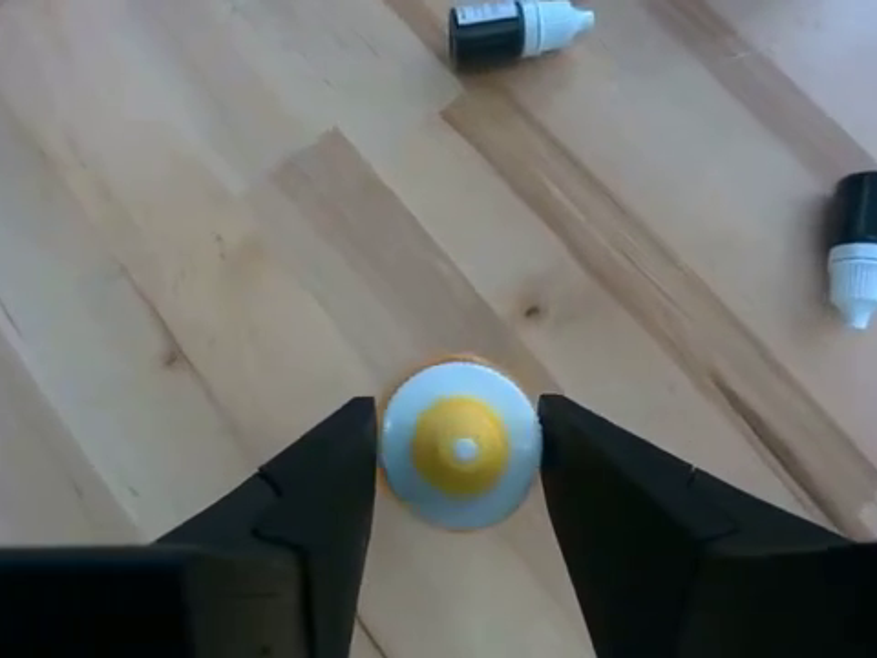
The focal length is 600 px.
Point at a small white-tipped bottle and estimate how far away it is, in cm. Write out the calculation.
Location: (874, 191)
Edges: (855, 327), (875, 173)
Span in the image = sqrt((875 - 855)**2 + (327 - 173)**2) = 155 px
True span ~ 4.7 cm
Distance = focal length * true span / span in the image = 600 * 4.7 / 155 = 18.2 cm
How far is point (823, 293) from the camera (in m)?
0.190
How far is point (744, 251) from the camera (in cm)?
19.3
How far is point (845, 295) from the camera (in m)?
0.179
